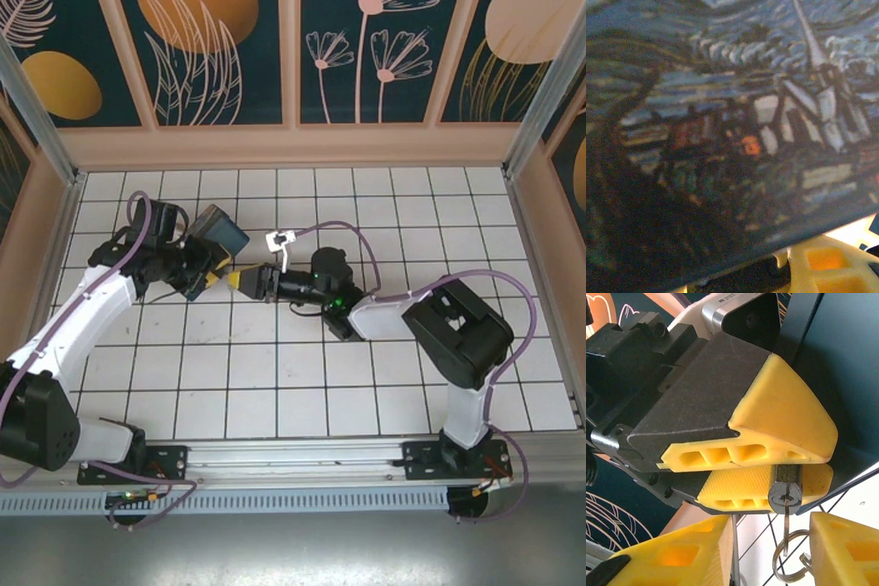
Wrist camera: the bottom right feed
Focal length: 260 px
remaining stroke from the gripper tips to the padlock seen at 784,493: 0.01 meters
